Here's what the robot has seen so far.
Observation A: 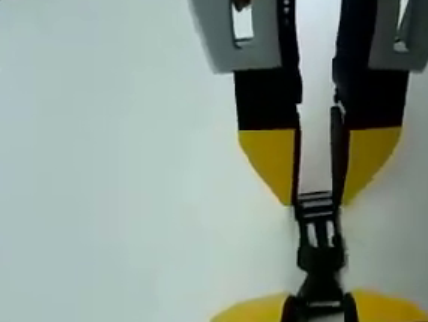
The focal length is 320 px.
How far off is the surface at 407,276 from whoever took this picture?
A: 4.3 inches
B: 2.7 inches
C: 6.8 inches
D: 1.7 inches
A

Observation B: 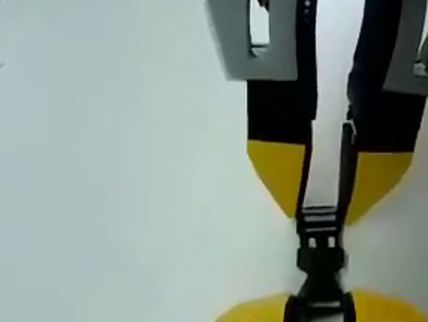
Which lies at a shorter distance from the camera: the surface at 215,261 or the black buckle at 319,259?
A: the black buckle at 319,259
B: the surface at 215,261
A

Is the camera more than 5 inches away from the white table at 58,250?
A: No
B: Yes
B

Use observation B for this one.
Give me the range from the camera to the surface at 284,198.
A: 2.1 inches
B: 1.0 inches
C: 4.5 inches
C

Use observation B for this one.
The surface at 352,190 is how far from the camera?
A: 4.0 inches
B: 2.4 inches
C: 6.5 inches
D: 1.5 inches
A

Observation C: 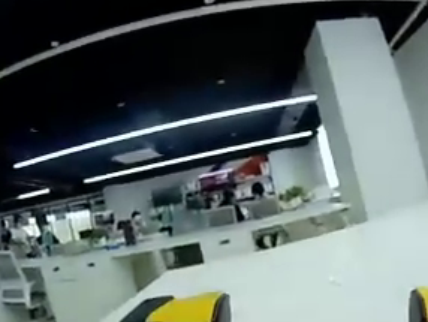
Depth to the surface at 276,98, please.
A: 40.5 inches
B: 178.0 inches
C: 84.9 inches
B

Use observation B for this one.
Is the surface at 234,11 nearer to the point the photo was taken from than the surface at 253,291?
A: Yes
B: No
A

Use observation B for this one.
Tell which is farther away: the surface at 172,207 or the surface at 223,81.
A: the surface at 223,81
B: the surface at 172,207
A

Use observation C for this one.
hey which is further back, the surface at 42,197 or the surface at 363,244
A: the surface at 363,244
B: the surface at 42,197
B

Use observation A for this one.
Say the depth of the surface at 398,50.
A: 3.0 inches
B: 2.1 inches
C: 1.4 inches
A

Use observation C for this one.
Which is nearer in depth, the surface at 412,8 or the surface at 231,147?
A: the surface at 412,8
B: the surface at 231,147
A

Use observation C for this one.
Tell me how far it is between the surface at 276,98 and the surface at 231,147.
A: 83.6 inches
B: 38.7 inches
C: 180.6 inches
B

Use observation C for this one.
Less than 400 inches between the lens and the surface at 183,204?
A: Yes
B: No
A

